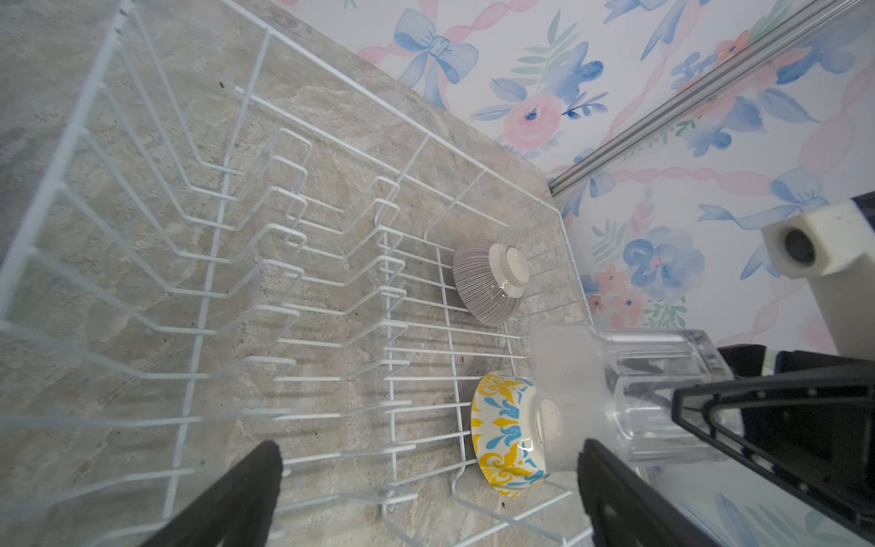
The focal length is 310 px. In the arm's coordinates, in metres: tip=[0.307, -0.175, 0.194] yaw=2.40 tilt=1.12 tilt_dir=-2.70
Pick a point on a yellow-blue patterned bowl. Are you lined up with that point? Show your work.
Yellow-blue patterned bowl: at (508, 447)
Going straight down, the gripper lands at: (267, 466)
Error right in the picture ≈ 0.200 m
Error up in the picture ≈ 0.015 m
Picture right, in the arm's axes = (cos(yaw), sin(yaw)) = (cos(2.40), sin(2.40)) = (-0.737, 0.675)
Picture up, in the arm's axes = (-sin(yaw), cos(yaw)) = (-0.675, -0.737)
Move = error right * picture right + error up * picture up = 0.200 * (-0.737, 0.675) + 0.015 * (-0.675, -0.737) = (-0.158, 0.124) m
Target = tip + move = (0.307, -0.175) + (-0.158, 0.124) = (0.149, -0.051) m
Length of the move = sqrt((-0.158)^2 + 0.124^2) = 0.201 m
Lined up (within 0.02 m)? 0.201 >= 0.02, so no
